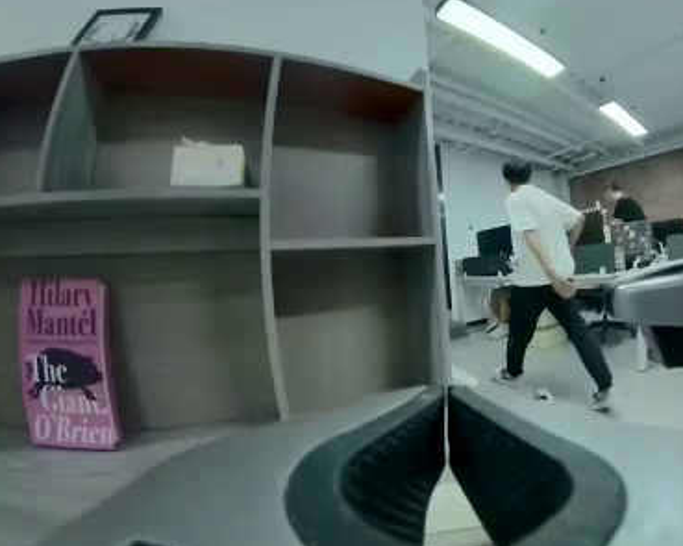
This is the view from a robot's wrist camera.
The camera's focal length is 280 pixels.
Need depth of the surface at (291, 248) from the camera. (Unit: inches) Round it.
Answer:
Approx. 15 inches.
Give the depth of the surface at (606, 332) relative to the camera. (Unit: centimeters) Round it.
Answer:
Approx. 211 centimeters.
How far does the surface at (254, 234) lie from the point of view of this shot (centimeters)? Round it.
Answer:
Approx. 47 centimeters.
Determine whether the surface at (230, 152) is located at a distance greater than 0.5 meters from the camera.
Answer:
No.
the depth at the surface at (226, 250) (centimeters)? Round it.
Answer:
Approx. 47 centimeters.
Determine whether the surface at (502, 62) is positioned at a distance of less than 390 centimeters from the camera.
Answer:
Yes.
